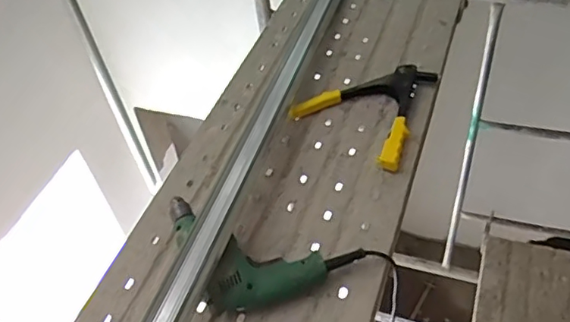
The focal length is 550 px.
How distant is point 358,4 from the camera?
3.974 feet

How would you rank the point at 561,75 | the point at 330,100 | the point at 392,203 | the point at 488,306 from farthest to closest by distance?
the point at 488,306, the point at 561,75, the point at 330,100, the point at 392,203

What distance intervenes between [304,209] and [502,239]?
1.045 m

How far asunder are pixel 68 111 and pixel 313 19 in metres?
1.029

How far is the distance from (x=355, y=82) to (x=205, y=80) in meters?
1.106

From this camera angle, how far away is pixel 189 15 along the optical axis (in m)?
1.848

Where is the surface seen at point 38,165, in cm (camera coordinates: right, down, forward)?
(-82.3, 1.6, 182.3)

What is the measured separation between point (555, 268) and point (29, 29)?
5.650 ft

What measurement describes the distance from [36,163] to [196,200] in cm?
114.1

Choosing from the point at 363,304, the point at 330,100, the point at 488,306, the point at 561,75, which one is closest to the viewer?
the point at 363,304

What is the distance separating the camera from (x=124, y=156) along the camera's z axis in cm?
190.3

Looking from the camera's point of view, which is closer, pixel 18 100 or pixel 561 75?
pixel 561 75

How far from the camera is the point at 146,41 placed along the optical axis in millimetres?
1977

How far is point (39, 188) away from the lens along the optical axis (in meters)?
1.831

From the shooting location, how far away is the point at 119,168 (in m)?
1.926

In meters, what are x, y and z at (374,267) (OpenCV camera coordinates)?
(0.128, 0.152, 0.778)

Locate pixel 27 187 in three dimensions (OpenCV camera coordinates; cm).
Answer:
(-85.1, 8.6, 180.6)

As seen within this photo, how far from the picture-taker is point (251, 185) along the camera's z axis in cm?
89.5

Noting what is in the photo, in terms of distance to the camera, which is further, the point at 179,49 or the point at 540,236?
the point at 179,49

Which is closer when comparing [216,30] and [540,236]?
[540,236]

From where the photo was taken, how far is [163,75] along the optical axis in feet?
6.835

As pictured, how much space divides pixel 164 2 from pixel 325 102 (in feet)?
3.356

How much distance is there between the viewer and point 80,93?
1.812m
